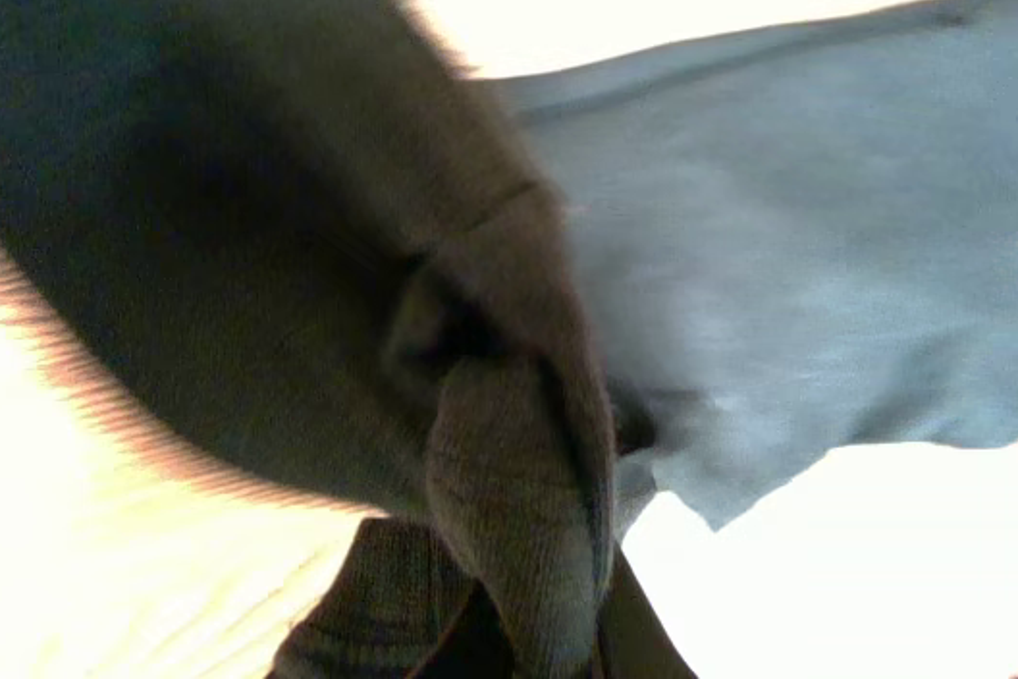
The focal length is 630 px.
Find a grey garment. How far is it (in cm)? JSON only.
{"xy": [799, 166], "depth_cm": 18.5}
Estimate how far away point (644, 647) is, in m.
0.060
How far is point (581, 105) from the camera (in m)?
0.172
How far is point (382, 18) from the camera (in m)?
0.155
